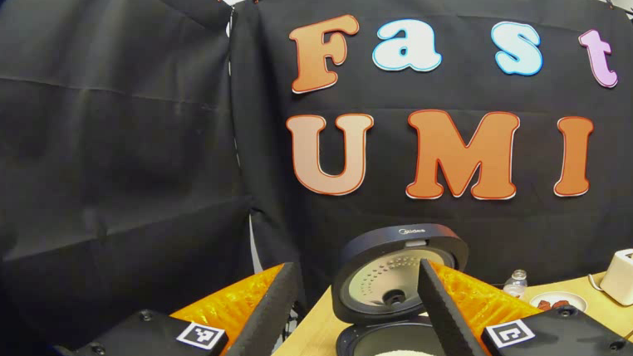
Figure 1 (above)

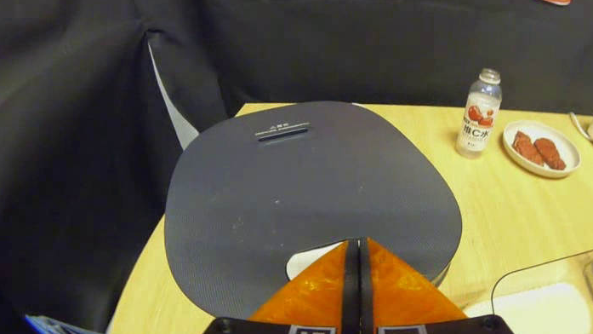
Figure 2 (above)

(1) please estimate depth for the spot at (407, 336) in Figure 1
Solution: roughly 38.7 cm
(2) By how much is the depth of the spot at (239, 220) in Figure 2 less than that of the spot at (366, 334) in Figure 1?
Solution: 21.6 cm
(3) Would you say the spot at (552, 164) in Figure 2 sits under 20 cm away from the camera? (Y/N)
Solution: N
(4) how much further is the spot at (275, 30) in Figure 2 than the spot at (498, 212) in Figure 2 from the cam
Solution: roughly 26.0 cm
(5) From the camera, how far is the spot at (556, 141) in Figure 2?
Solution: roughly 39.9 cm
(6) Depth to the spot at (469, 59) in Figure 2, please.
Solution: roughly 47.8 cm
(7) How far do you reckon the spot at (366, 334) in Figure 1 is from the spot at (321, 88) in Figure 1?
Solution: roughly 84.1 cm
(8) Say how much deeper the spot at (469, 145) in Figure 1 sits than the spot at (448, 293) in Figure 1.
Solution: roughly 57.5 cm
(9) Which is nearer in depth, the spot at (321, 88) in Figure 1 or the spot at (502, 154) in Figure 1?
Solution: the spot at (502, 154) in Figure 1
